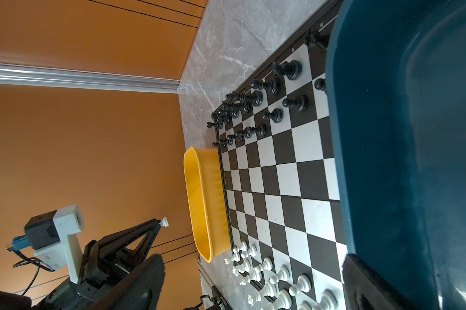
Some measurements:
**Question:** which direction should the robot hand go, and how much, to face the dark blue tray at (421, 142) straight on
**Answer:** 114 mm right / 41 mm up.

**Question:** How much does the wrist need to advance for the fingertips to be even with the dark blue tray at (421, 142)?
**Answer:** 51 mm.

